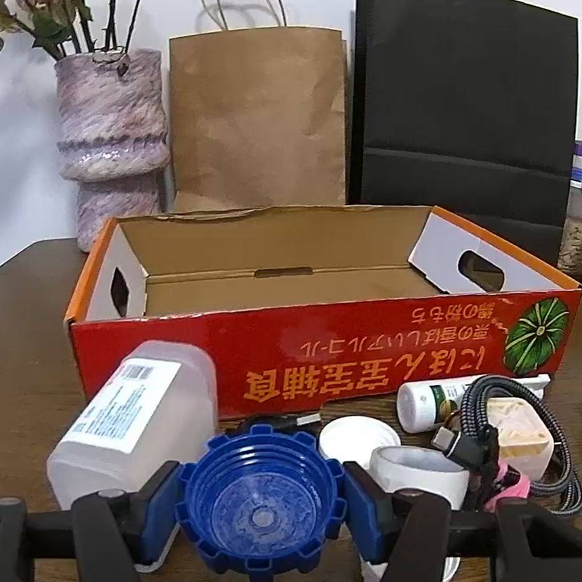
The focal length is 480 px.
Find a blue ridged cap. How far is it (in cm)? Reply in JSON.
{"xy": [260, 504], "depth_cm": 14.3}
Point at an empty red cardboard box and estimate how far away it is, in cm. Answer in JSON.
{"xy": [330, 358], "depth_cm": 25.9}
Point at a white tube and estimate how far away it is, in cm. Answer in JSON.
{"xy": [431, 402], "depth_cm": 24.3}
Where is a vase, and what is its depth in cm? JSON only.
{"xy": [110, 142], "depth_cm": 45.5}
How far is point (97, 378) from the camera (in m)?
0.238
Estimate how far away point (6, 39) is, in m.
0.491
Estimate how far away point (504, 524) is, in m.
0.084
